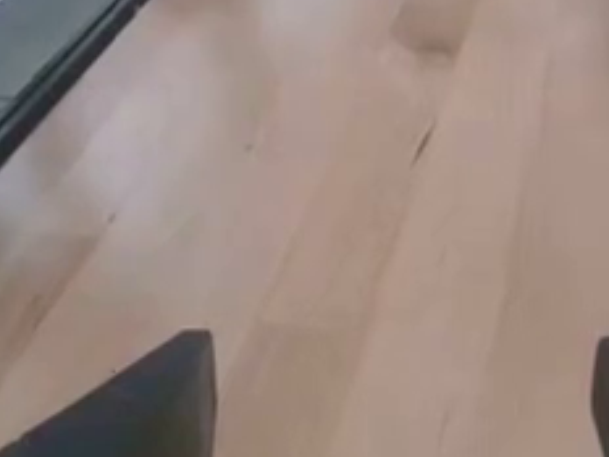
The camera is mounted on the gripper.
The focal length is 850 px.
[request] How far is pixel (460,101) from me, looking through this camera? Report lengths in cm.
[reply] 43.8 cm
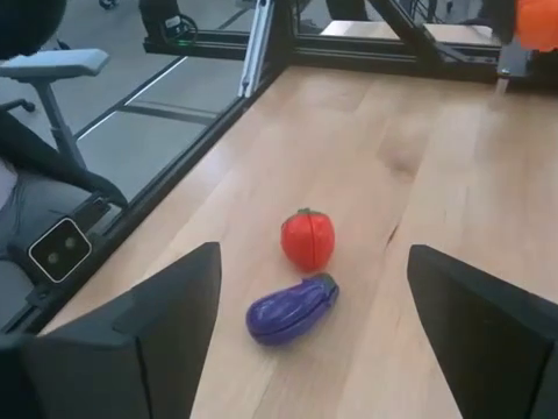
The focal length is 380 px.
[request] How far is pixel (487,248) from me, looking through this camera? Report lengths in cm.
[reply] 30.3 cm
